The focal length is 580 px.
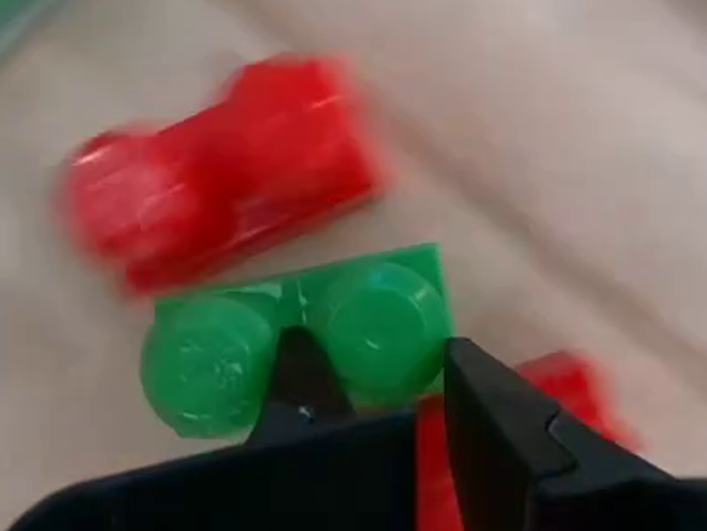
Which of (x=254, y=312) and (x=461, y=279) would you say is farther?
(x=461, y=279)

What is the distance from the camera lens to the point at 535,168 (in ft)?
0.433

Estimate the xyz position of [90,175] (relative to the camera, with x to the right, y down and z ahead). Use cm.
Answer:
(-4.5, -1.5, 10.3)

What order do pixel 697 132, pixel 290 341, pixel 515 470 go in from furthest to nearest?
pixel 697 132 → pixel 290 341 → pixel 515 470

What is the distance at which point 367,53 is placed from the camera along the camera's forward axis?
135 mm

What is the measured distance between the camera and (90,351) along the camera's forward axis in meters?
0.140

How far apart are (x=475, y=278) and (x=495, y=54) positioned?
0.052 m

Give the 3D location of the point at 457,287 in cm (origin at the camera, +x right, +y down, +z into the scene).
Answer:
(2.4, 0.5, 13.4)

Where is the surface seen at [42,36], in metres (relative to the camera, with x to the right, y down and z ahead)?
(-0.072, -0.053, 0.140)

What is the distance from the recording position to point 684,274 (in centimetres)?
12.9

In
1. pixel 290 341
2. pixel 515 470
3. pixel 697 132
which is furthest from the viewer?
pixel 697 132

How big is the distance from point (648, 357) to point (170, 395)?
10.3 centimetres

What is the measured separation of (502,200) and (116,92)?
0.093 meters

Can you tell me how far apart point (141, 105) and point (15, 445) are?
8.5 cm

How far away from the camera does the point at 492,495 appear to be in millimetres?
78

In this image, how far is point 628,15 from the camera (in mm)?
130

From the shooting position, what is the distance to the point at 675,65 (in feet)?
0.423

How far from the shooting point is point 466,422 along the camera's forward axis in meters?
0.088

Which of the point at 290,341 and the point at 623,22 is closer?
the point at 290,341

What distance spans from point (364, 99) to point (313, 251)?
0.037 m

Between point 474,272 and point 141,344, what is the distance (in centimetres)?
7.9

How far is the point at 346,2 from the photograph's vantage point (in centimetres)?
13.5
